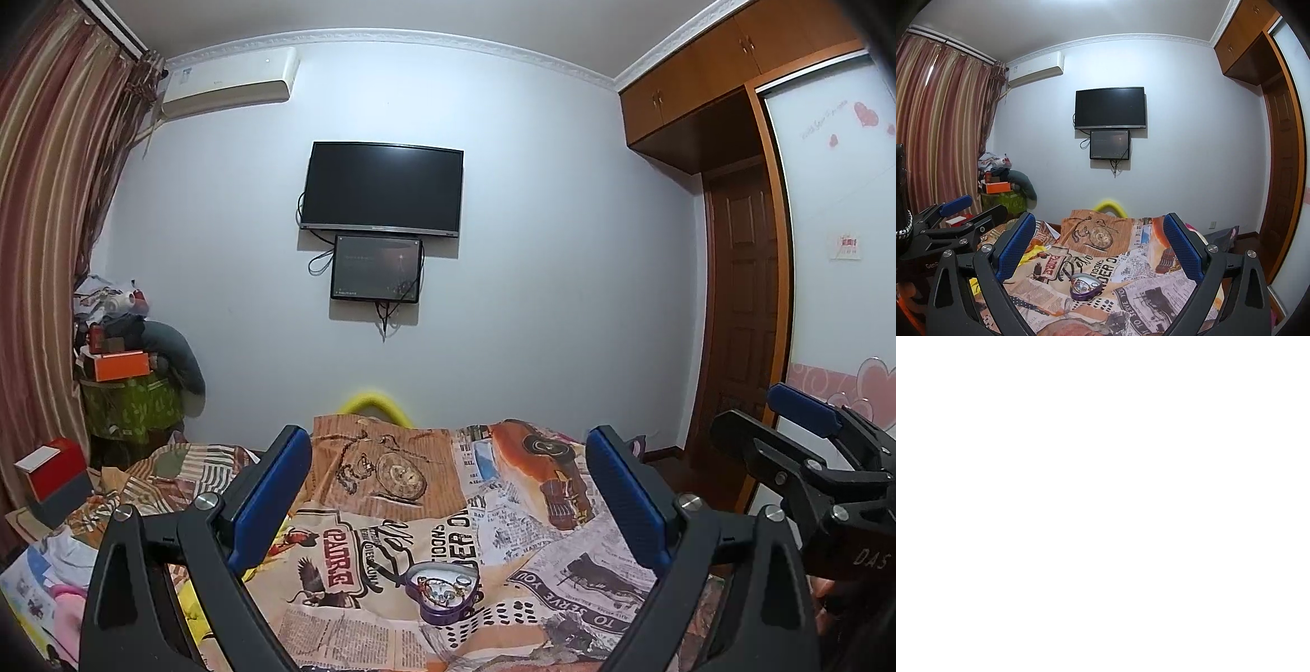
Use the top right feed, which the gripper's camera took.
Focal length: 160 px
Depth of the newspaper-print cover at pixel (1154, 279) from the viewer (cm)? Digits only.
40.9
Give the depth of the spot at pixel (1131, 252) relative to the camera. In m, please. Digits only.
0.607
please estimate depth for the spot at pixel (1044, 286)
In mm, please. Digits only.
380
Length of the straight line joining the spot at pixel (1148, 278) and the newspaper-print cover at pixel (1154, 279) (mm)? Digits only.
22
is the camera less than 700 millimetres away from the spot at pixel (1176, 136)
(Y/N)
N.
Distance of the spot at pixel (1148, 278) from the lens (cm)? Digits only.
41.3
